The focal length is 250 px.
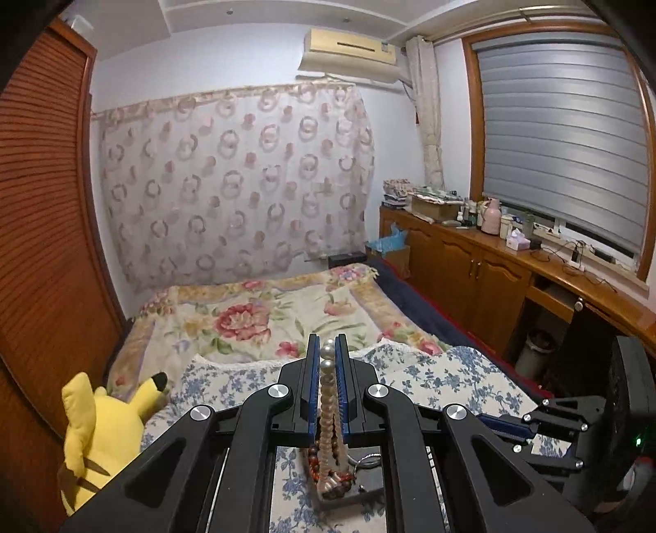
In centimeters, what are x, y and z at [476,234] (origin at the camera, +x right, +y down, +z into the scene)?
(99.4, -30.0, 146.2)

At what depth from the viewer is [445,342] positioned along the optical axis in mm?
910

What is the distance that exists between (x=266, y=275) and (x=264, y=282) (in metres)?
0.787

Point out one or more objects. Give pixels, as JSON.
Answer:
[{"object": "yellow plush toy", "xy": [99, 435]}, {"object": "pearl necklace", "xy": [327, 404]}]

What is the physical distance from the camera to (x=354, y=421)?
0.069 m

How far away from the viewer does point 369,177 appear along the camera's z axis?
6.890 ft

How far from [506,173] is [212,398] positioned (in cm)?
214.9

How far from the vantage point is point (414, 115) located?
6.563 ft

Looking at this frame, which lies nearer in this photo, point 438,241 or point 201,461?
point 201,461

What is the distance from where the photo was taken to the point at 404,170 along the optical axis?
7.228 feet

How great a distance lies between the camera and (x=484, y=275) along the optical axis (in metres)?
1.326

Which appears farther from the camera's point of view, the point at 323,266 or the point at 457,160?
the point at 323,266

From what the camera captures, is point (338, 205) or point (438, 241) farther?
point (338, 205)

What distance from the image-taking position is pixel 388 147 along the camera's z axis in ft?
6.752

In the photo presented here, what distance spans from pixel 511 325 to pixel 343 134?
189.1 centimetres

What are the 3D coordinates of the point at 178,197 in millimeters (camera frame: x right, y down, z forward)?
(-1146, -624, 1621)

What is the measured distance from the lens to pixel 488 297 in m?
1.315

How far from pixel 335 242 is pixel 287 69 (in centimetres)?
159.8
